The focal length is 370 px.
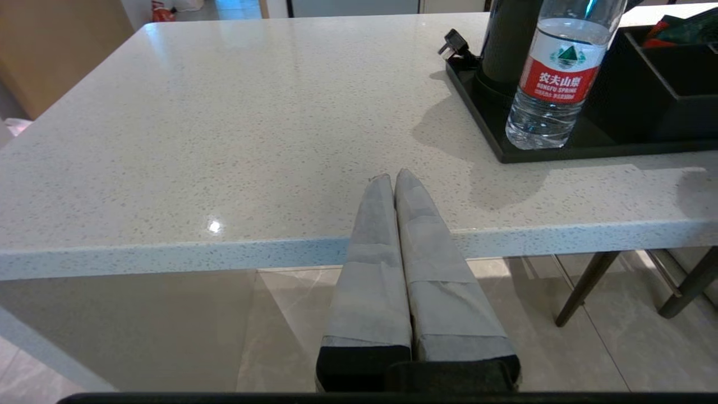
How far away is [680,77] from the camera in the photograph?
0.413m

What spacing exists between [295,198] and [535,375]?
108.1 centimetres

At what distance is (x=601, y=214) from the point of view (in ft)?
1.005

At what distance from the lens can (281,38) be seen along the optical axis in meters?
0.585

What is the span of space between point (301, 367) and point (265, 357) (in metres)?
0.125

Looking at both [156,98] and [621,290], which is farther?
[621,290]

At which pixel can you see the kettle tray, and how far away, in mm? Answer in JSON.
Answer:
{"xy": [482, 120], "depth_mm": 391}

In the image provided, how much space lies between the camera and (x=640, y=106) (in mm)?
367

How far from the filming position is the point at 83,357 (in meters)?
0.435

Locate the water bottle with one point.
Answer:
(552,79)

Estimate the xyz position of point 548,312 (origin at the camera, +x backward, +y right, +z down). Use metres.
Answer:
(-1.201, 0.646, 0.354)

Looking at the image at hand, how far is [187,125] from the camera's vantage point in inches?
16.39

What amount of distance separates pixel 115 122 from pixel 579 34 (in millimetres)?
483

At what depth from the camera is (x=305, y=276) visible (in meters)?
1.356

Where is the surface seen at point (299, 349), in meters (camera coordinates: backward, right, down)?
(-1.168, -0.184, 0.461)

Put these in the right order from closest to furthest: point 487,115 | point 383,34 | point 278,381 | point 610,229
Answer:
point 610,229, point 487,115, point 383,34, point 278,381

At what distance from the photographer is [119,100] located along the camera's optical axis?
1.493 feet

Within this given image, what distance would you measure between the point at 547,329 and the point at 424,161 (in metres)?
1.069

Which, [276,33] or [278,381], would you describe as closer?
[276,33]
